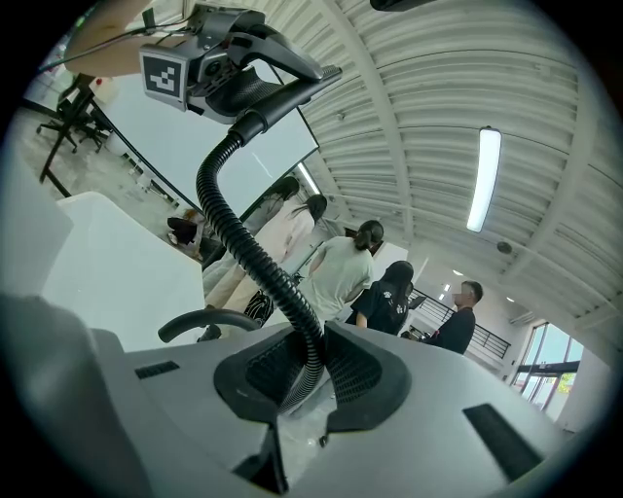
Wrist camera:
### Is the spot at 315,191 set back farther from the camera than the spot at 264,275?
yes

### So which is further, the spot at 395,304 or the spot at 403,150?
the spot at 403,150

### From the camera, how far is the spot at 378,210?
~2.80 m

